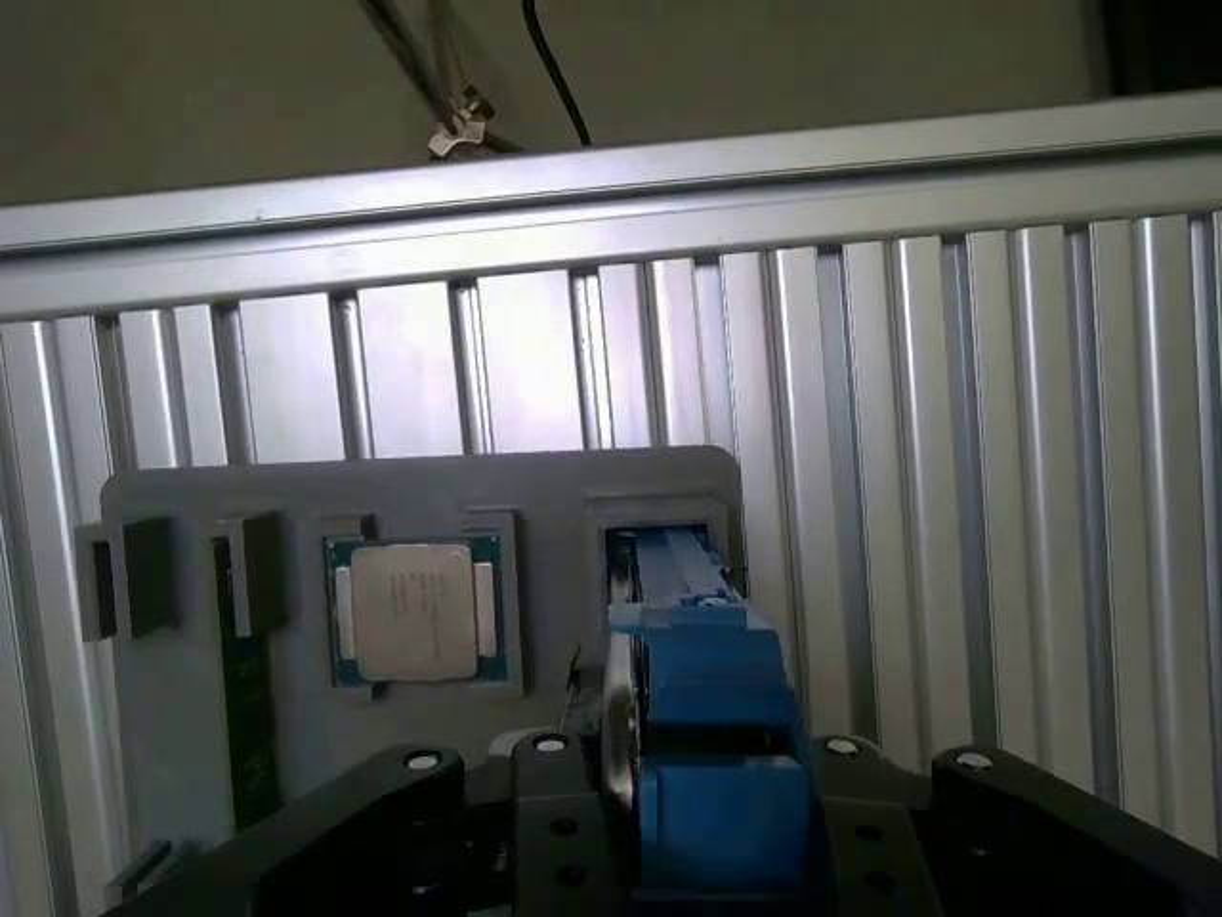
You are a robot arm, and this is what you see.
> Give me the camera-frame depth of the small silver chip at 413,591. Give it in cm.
22.7 cm
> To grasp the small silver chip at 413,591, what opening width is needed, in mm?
36 mm
